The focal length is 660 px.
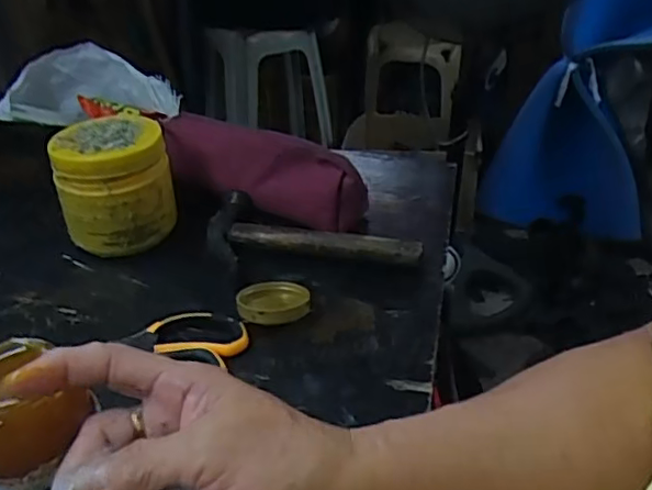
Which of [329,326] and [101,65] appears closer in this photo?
[329,326]

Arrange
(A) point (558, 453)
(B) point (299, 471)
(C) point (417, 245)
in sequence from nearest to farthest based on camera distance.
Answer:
(B) point (299, 471)
(A) point (558, 453)
(C) point (417, 245)

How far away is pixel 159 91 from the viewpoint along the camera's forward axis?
2.978 ft

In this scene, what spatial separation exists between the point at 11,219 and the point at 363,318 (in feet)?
1.223

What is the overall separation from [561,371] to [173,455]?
20.4cm

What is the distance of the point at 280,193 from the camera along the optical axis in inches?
23.88

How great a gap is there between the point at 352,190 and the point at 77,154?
0.233 meters

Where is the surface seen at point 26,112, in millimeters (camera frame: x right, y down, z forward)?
(-413, -183, 904)

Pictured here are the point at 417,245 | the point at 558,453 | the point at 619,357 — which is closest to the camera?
the point at 558,453

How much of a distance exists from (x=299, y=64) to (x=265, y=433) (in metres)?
1.910

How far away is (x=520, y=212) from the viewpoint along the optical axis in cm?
175.3

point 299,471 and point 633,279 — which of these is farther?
point 633,279

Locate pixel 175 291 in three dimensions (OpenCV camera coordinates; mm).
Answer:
(-124, 38, 540)

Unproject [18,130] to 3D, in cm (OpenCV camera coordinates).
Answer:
(-39.0, -14.5, 83.1)

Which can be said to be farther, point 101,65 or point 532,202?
point 532,202

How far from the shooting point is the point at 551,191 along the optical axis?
68.12 inches

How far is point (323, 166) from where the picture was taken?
1.927 feet

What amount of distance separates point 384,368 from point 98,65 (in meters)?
0.689

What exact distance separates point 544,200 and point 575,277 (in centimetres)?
21.8

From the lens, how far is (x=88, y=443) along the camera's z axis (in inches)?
11.26

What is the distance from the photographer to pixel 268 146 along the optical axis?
24.08 inches

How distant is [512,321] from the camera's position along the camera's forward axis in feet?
5.182

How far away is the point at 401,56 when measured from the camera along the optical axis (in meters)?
1.973
